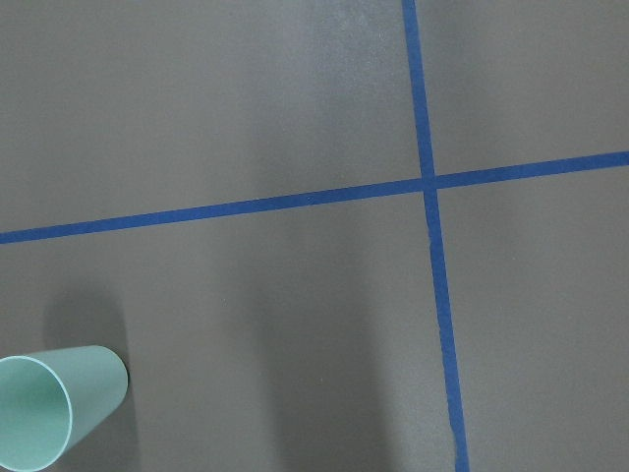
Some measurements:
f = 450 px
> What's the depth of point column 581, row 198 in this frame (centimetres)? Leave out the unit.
32.4
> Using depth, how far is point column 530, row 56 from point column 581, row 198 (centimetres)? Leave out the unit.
11.0
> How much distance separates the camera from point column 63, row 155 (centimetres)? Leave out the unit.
39.1
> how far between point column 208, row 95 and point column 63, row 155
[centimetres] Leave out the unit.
14.0
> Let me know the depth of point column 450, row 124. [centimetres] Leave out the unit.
34.0
